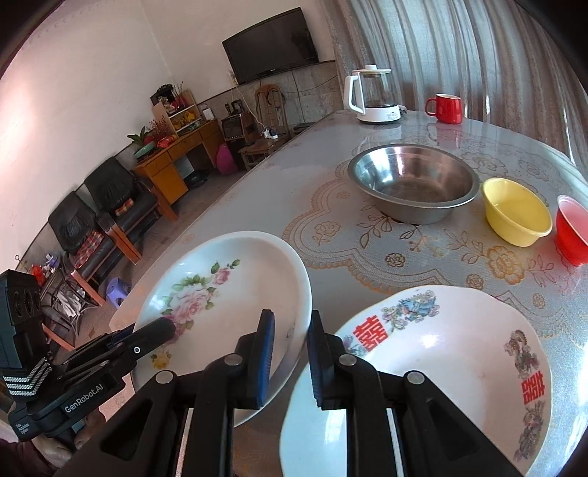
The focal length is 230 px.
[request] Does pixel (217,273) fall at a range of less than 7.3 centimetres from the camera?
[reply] no
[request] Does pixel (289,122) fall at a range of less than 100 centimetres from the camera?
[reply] no
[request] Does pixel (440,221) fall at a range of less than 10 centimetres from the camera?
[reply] no
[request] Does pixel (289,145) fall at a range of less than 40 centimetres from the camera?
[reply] no
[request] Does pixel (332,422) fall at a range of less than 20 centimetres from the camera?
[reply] yes
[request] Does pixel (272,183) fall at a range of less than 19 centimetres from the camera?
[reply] no
